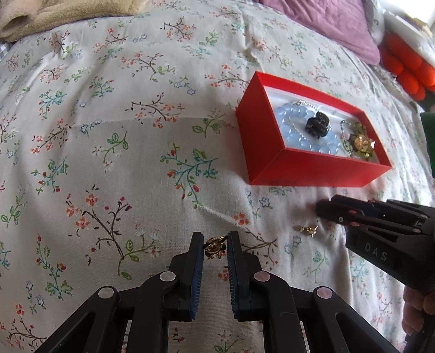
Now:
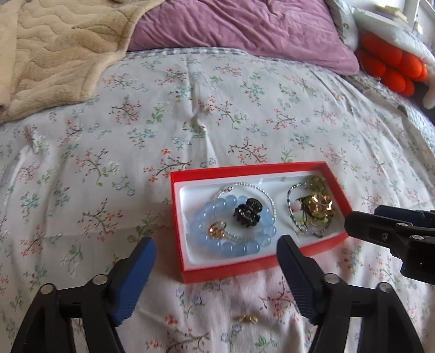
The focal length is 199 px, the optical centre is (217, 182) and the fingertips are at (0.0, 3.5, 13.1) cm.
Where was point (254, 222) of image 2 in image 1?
[324, 132]
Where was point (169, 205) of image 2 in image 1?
[232, 109]
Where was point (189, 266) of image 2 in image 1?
[286, 146]
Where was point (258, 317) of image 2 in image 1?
[315, 229]
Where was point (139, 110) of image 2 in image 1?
[194, 32]
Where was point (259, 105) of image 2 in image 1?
[302, 58]
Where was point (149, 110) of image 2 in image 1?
[203, 33]
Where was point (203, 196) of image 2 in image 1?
[278, 102]
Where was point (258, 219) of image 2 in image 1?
[327, 131]
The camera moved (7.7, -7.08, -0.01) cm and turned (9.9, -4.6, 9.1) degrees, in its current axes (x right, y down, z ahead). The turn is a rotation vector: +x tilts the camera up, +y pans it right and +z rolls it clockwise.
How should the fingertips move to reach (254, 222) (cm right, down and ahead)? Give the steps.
In image 1: (324, 132)
Lens distortion: too large to triangulate
Estimated depth ≈ 16.7 cm
Right of the camera = (x - centre x) · depth / focal length = (254 - 217) · 16.7 / 199 = 3.1 cm
Down from the camera = (y - centre y) · depth / focal length = (222 - 182) · 16.7 / 199 = 3.4 cm
Offset = (right, down, depth) - fingertips = (3.1, 3.4, 16.7) - (0.0, 3.5, 13.1) = (3.1, -0.1, 3.6) cm
Between the fingers? no
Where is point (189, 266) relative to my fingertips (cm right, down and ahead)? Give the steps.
In image 1: (286, 146)
Lens distortion: small
Corrected for the turn = (286, 146) rotated by (-9.9, 4.6, -9.1) degrees = (299, 168)
Shift in x = 299 - 189 = 110 px
Pixels from centre = 299 - 217 = 82 px
Depth = (focal length · move right - pixels from centre · move ahead) / shift = (199 · 7.7 - 82 · (-0.01)) / 110 = (1532.3 - (-0.82)) / 110 = 1533.12 / 110 = 13.9 cm
Right of the camera ≈ -2.2 cm
Down from the camera ≈ 6.3 cm
Offset = (right, down, depth) - fingertips = (-2.2, 6.3, 13.9) - (0.0, 3.5, 13.1) = (-2.2, 2.8, 0.8) cm
Between the fingers? no
